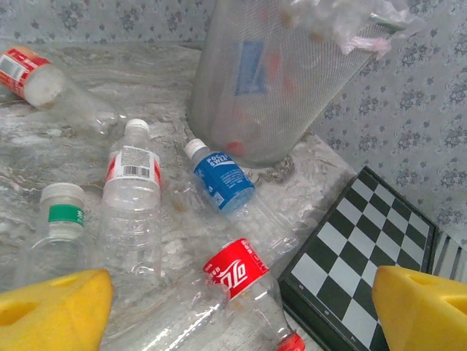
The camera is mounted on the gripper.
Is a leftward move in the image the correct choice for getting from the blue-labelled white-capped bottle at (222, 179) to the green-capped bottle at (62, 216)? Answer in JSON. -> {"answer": "yes"}
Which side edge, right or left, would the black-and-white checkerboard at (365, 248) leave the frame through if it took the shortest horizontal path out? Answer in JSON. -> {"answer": "right"}
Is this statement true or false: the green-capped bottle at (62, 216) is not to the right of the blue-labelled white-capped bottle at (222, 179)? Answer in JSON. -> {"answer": "true"}
